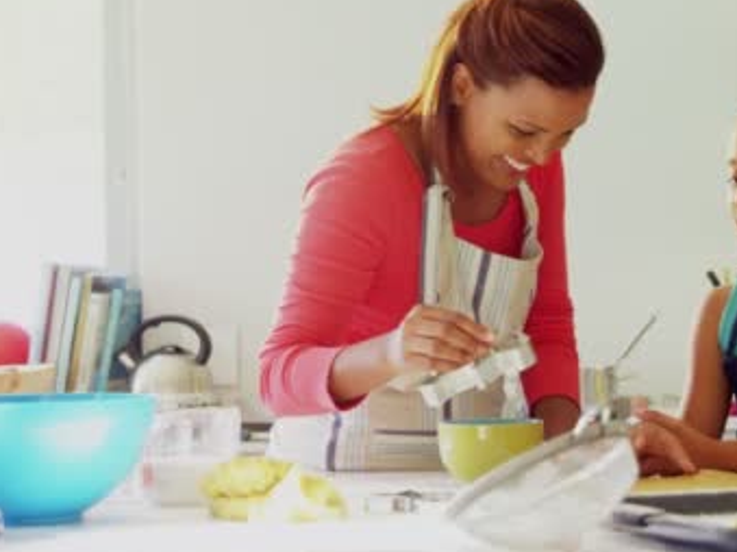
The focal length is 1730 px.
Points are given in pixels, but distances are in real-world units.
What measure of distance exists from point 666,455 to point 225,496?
1.62 ft

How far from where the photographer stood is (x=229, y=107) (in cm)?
381

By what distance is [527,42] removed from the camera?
2.06 metres

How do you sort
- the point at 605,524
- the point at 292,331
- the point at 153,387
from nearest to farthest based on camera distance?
the point at 605,524
the point at 292,331
the point at 153,387

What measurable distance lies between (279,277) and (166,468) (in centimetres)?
216

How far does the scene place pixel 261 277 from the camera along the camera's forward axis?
377 cm

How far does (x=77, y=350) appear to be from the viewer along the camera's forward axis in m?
3.66

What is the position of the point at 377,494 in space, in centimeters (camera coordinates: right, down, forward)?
(1, 21, 164)

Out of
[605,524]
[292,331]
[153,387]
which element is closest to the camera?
[605,524]

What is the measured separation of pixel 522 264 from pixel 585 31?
35cm

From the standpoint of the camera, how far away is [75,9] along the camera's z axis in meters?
3.98

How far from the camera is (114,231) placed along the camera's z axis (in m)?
3.89

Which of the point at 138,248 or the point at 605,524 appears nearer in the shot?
the point at 605,524

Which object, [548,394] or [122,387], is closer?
[548,394]

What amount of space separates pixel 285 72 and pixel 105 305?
64 centimetres

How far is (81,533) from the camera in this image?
1.43 meters

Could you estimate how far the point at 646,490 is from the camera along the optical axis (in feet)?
5.35

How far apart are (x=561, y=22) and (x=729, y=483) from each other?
0.64m

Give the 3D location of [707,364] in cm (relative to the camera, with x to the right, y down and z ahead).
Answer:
(45, 12, 229)

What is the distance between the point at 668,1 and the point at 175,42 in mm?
1083

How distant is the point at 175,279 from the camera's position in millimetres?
3814

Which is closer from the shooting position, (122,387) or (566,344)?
(566,344)

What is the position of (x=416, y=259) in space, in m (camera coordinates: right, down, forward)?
(0.06, -0.02, 2.24)
